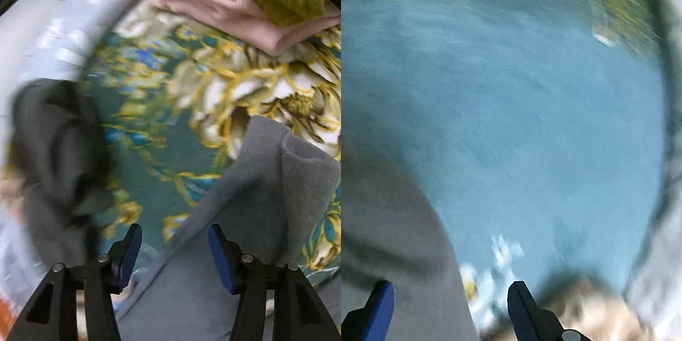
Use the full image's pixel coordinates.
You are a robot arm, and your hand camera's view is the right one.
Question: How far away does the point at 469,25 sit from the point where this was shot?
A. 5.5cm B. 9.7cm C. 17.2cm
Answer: C. 17.2cm

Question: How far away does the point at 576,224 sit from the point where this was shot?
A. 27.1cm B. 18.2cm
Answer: A. 27.1cm

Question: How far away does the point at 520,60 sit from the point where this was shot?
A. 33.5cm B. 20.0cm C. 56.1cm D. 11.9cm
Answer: B. 20.0cm

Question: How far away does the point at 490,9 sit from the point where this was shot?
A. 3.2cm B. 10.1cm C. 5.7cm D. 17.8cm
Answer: D. 17.8cm

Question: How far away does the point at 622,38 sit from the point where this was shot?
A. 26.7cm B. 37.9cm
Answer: A. 26.7cm

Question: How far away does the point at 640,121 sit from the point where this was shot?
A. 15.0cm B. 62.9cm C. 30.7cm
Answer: C. 30.7cm

